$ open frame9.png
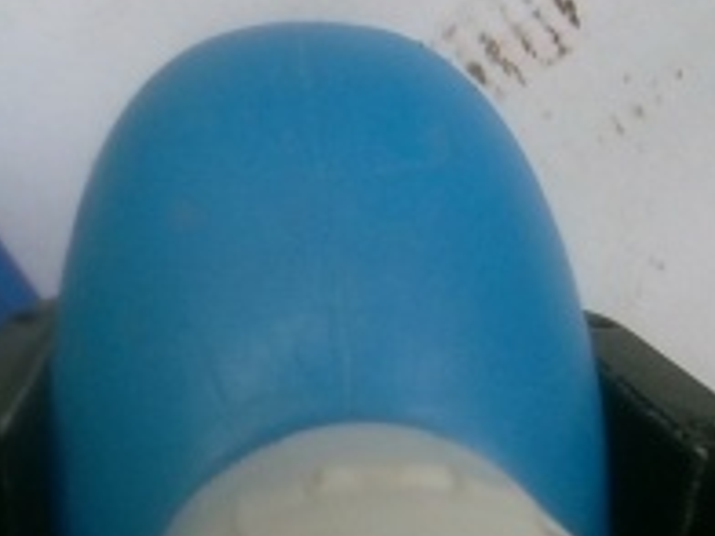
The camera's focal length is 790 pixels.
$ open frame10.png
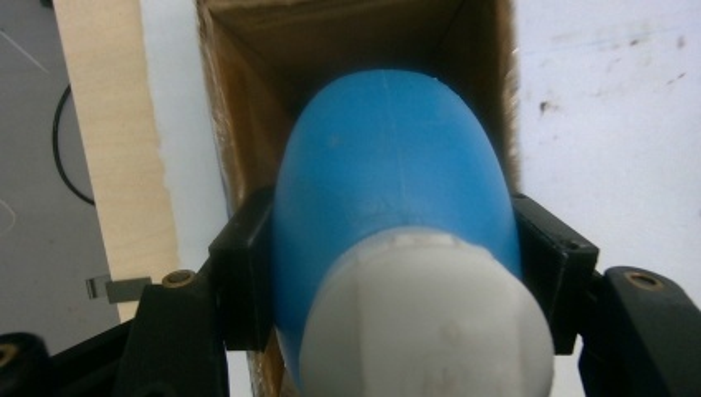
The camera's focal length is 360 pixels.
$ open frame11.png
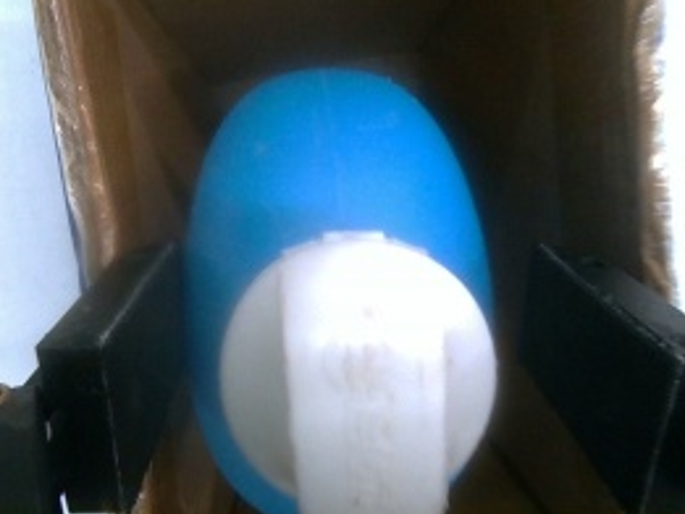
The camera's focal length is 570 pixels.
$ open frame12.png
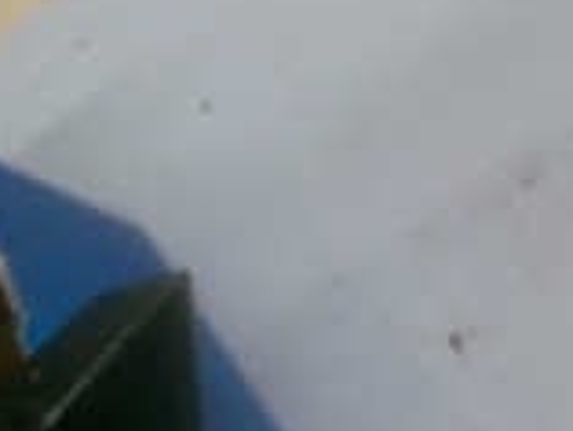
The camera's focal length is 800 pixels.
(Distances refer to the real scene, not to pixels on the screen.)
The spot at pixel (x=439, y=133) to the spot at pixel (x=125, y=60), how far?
Approximately 151 millimeters.
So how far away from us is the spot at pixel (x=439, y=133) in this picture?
Looks like 350 millimeters.
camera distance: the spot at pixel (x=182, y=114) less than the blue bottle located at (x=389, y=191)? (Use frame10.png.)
Nope
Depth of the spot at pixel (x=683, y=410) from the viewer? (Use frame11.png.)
Its depth is about 69 millimeters.
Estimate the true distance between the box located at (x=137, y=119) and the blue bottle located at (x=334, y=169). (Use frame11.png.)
roughly 59 millimeters
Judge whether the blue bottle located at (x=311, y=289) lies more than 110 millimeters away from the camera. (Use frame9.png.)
Nope
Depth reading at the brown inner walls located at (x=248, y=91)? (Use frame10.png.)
Depth: 147 millimeters.
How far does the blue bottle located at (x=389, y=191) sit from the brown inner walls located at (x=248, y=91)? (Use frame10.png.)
They're about 98 millimeters apart.
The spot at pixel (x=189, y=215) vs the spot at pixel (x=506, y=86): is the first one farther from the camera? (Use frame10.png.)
Yep
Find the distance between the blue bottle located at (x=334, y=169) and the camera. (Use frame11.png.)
The depth is 88 millimeters.
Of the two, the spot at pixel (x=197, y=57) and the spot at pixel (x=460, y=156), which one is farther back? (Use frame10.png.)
The spot at pixel (x=197, y=57).
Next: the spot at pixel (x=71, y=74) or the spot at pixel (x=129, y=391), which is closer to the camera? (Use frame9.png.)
The spot at pixel (x=129, y=391).
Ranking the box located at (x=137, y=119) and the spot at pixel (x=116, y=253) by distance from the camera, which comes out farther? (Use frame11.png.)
That's the box located at (x=137, y=119).
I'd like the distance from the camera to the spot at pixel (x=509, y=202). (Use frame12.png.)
Looks like 337 millimeters.
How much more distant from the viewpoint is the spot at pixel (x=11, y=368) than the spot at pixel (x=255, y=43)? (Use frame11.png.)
Around 74 millimeters deeper.
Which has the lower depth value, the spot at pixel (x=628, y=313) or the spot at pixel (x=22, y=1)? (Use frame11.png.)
I'd say the spot at pixel (x=628, y=313).
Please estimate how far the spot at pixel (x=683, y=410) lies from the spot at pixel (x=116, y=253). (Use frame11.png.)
That's roughly 80 millimeters.
